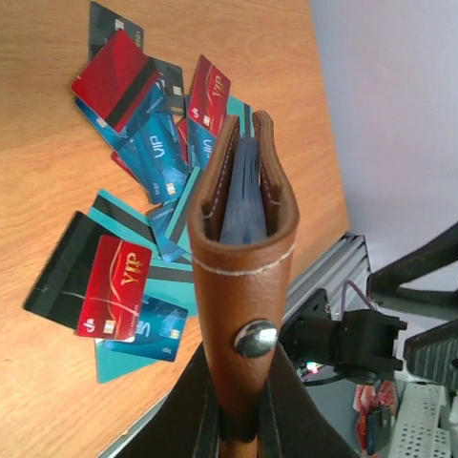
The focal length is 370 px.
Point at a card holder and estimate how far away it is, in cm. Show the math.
Position in the image: (242, 279)
Opposite edges: (194, 275), (286, 291)
Size in the image = sqrt((286 - 194)^2 + (291 - 275)^2) = 93 px
Actual size ≈ 1.4 cm
Distance from the camera = focal length * actual size / size in the image = 370 * 1.4 / 93 = 5.6 cm
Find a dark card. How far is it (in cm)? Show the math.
Position in the image: (55, 296)
Opposite edges: (48, 319), (90, 218)
Size in the image = sqrt((90 - 48)^2 + (319 - 218)^2) = 109 px
Actual size ≈ 8.4 cm
Distance from the camera = focal length * actual size / size in the image = 370 * 8.4 / 109 = 28.5 cm
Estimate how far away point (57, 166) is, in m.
0.292
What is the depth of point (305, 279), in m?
0.585
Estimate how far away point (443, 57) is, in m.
0.581
